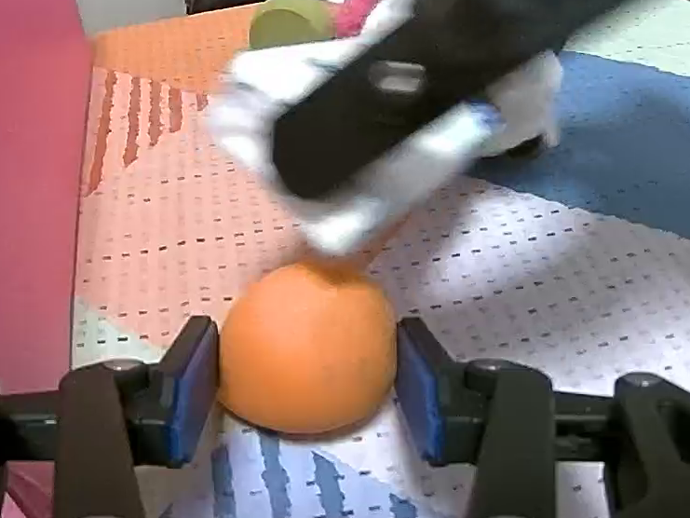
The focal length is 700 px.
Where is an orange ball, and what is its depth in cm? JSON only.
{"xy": [310, 338], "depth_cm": 14.2}
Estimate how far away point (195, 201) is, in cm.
25.4
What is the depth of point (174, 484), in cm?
15.6
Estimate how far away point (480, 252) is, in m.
0.215
